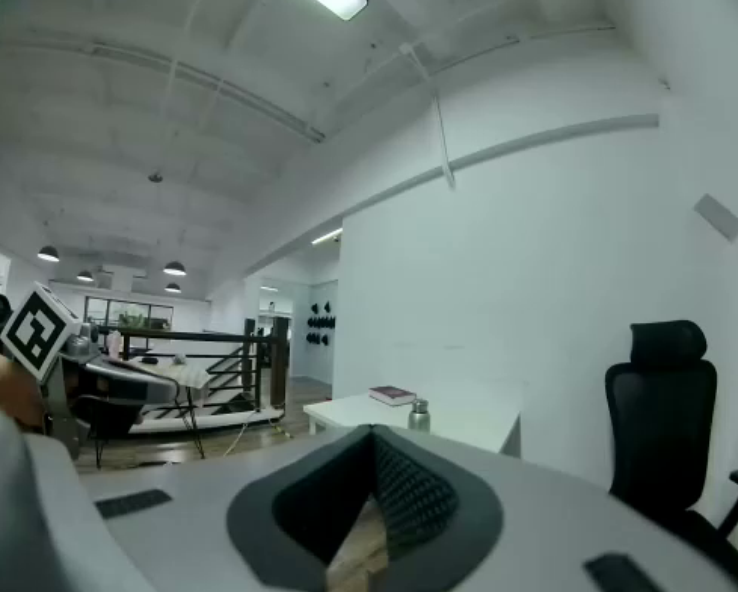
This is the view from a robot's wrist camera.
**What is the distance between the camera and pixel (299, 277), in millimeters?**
5270

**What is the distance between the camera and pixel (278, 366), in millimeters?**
2697

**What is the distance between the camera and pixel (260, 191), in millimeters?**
3984

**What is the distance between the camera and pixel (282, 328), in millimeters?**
2788

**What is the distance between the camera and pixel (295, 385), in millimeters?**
4369

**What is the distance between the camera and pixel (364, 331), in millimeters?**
1652

